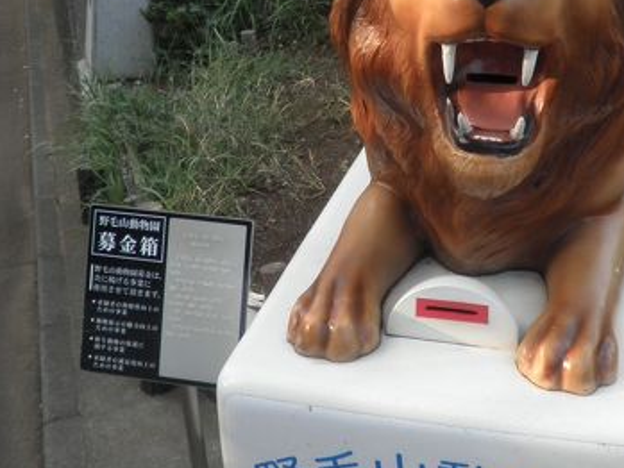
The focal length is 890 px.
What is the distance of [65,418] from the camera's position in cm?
338

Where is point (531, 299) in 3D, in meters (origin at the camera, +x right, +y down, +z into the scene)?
(0.48, 0.14, 1.90)

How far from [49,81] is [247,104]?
297cm

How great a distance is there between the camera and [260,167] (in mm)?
4017

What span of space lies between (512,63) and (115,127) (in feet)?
10.4

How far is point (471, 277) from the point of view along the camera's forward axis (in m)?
1.94

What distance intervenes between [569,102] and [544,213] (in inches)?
11.0

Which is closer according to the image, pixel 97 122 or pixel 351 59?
pixel 351 59

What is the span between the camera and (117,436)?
3218mm

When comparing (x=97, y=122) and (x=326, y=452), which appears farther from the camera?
(x=97, y=122)

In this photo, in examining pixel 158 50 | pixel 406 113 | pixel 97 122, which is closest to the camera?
pixel 406 113

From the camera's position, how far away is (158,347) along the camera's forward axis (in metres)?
2.32

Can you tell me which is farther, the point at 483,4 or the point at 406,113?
the point at 406,113

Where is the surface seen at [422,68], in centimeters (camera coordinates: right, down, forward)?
(20, -30, 158)

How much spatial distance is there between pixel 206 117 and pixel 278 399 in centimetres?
273

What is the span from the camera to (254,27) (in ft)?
17.5

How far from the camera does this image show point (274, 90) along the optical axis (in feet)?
15.2

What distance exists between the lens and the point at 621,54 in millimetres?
1610

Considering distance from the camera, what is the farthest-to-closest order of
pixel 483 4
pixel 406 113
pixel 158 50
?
pixel 158 50 > pixel 406 113 > pixel 483 4

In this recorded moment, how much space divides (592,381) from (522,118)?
0.51 meters

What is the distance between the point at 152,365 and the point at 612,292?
119 cm

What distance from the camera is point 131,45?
544 cm

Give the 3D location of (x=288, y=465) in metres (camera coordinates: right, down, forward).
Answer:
(-0.04, 0.45, 1.80)
